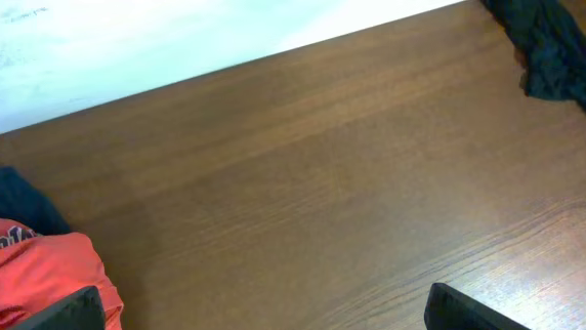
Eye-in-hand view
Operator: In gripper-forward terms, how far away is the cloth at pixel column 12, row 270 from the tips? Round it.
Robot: The cloth at pixel column 12, row 270: 6 in.
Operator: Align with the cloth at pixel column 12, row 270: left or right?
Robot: Left, I think.
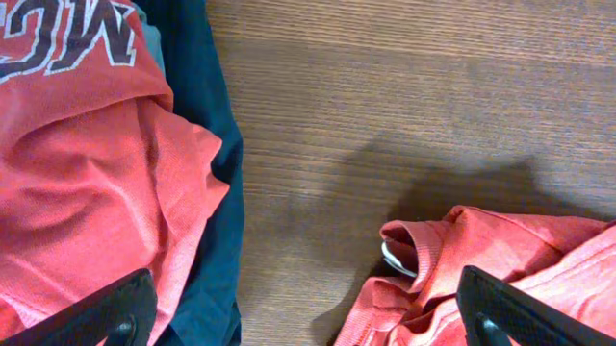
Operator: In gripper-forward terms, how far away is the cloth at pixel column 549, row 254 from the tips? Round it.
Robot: The cloth at pixel column 549, row 254: 3 in.
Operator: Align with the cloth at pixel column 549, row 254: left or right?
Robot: Right, I think.
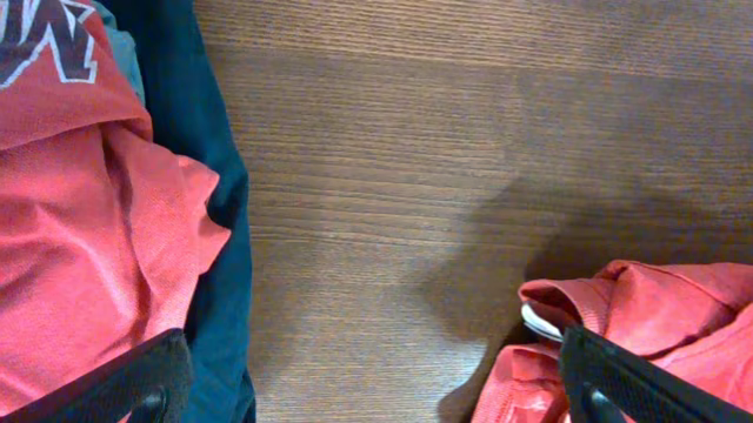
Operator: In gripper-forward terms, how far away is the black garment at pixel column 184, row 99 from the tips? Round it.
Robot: The black garment at pixel column 184, row 99: 4 in.
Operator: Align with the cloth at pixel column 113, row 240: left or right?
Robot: Left, I think.
